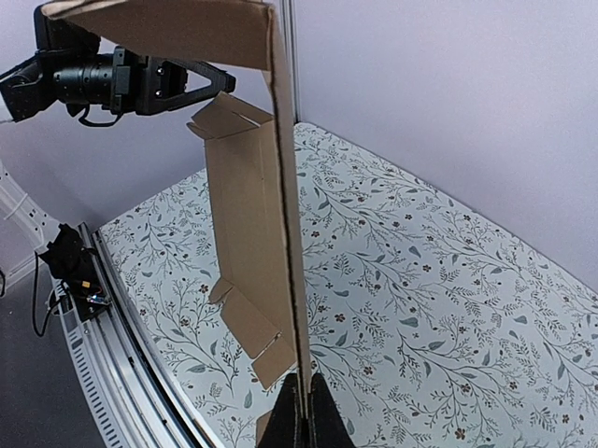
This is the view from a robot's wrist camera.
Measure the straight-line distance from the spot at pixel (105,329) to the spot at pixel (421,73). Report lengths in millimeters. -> 838 mm
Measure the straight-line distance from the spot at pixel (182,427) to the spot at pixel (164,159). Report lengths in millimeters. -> 669 mm
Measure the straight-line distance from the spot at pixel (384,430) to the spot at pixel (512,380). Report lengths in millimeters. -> 234 mm
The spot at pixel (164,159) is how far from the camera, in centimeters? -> 80.9 cm
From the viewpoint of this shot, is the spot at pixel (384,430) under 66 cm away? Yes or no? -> Yes
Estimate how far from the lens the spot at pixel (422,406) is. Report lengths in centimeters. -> 39.9 cm
